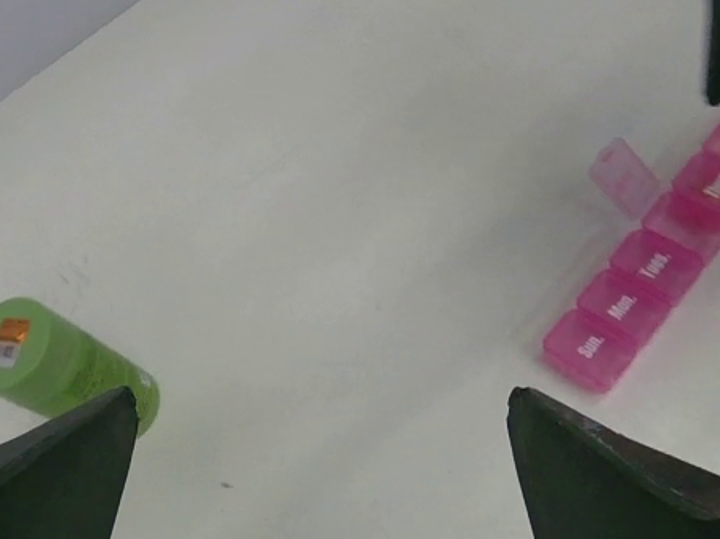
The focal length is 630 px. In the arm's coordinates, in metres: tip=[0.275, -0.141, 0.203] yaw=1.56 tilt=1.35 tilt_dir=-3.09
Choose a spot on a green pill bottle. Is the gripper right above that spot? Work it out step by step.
Green pill bottle: at (29, 355)
Spot straight below the gripper: (426, 525)
Error right in the picture ≈ -0.167 m
Error up in the picture ≈ 0.067 m
Picture right, in the arm's axes = (cos(yaw), sin(yaw)) = (cos(1.56), sin(1.56)) = (0.011, 1.000)
Picture up, in the arm's axes = (-sin(yaw), cos(yaw)) = (-1.000, 0.011)
Move = error right · picture right + error up · picture up = -0.167 · (0.011, 1.000) + 0.067 · (-1.000, 0.011) = (-0.069, -0.166) m
Goal = tip + move = (0.275, -0.141) + (-0.069, -0.166) = (0.206, -0.307) m
Distance to move = √((-0.069)² + (-0.166)²) = 0.180 m
Lined up (within 0.02 m)? 0.180 ≥ 0.02, so no
